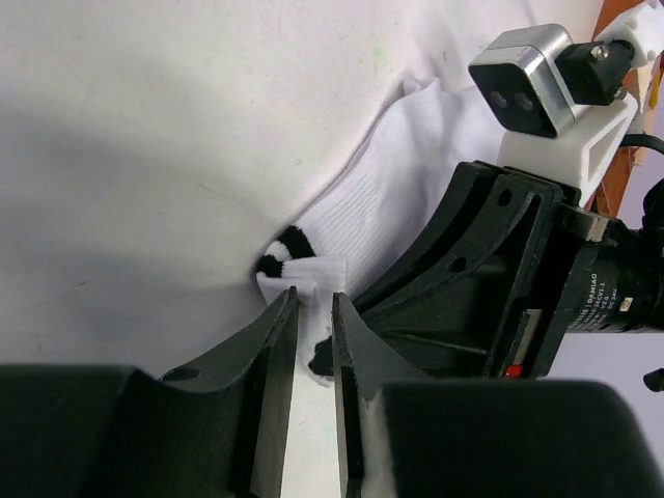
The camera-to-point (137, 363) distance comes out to 139 mm.
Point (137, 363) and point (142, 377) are 117 mm apart.
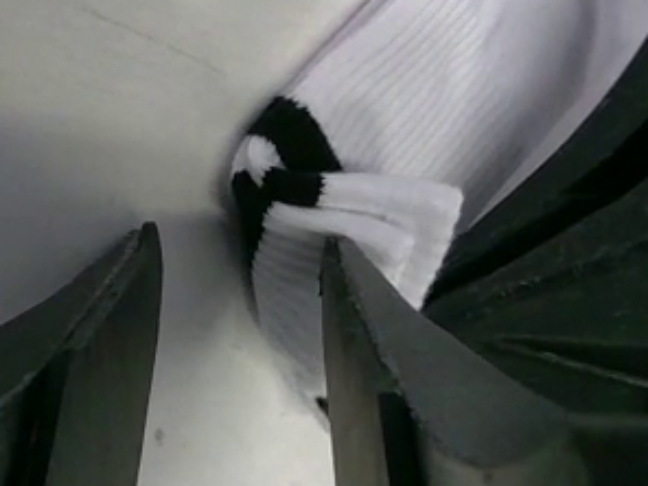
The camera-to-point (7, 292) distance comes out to 135 mm.
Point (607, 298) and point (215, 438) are 85 mm apart.
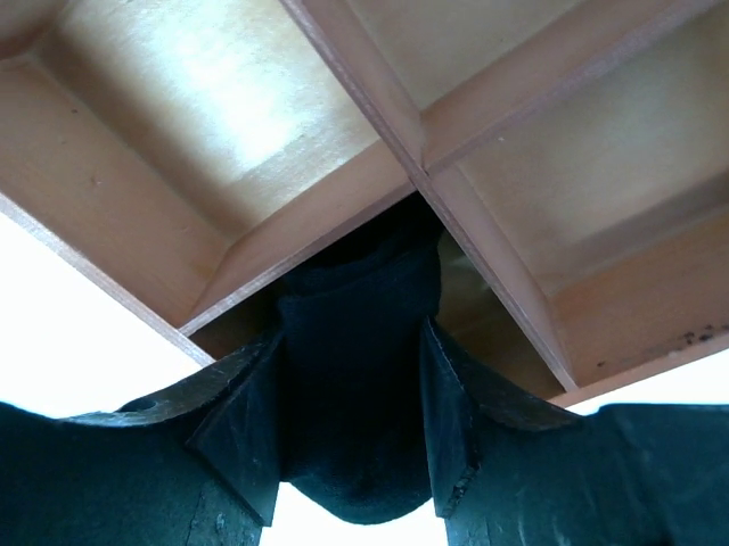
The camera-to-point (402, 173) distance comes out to 104 mm.
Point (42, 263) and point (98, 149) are 77 mm apart.
